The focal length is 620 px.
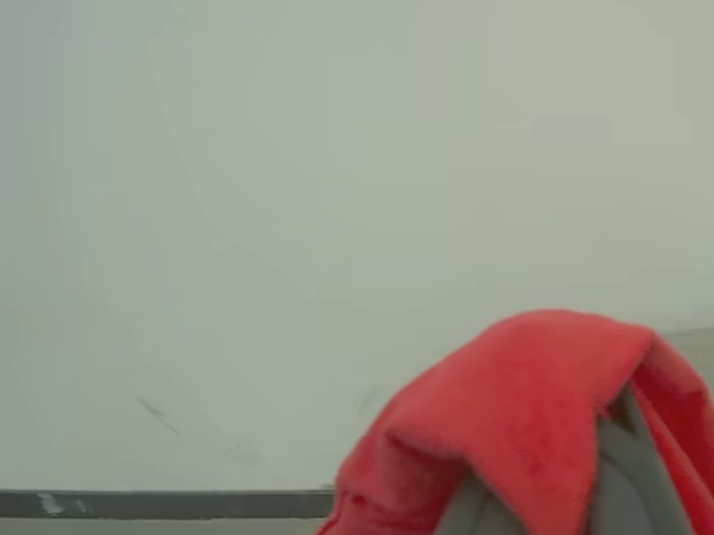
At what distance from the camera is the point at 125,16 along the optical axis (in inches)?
23.95

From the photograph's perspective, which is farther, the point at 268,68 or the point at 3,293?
the point at 3,293

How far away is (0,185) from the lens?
73.2 cm

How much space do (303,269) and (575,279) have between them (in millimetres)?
278

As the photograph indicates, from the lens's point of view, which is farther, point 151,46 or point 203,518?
point 203,518

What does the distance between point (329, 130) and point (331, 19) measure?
0.09 m

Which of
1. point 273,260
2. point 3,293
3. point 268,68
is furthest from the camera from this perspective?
point 3,293

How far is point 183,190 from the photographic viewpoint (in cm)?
67.1

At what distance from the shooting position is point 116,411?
2.756 feet

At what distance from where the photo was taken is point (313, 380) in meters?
0.73

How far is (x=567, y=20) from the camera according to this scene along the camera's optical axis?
487 mm

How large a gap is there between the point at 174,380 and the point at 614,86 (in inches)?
23.09

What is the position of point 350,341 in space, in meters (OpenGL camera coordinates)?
(-0.004, -0.082, -0.695)

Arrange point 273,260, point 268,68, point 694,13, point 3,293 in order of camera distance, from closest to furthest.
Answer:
point 694,13 < point 268,68 < point 273,260 < point 3,293

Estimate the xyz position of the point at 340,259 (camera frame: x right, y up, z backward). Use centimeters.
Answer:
(-1.3, 0.7, -65.4)

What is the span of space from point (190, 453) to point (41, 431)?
0.19 metres

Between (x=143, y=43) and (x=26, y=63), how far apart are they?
0.388ft

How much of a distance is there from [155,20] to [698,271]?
1.746 ft

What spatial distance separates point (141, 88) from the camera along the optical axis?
25.02 inches

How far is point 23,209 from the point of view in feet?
2.42

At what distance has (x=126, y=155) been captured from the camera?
672 mm

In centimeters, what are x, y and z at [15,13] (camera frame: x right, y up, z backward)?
(-28.5, 21.7, -63.9)
